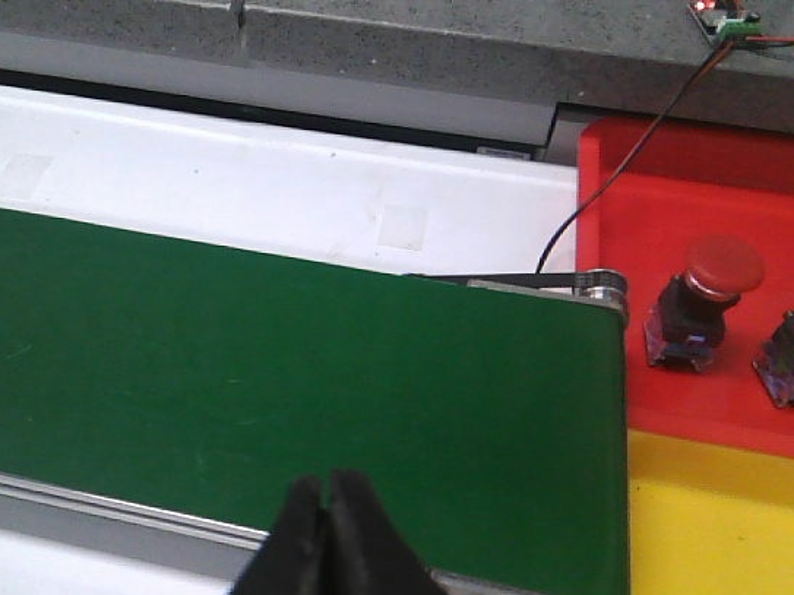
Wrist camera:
> Ignoring left-right and up-down, how far ahead of the fingers along the gripper's axis is the red button at [724, 263]?
a) 4.4 centimeters b) 25.8 centimeters c) 8.0 centimeters d) 14.4 centimeters
b
> Where's the red button at [724, 263] relative to the claw, left or right?
a) right b) left
a
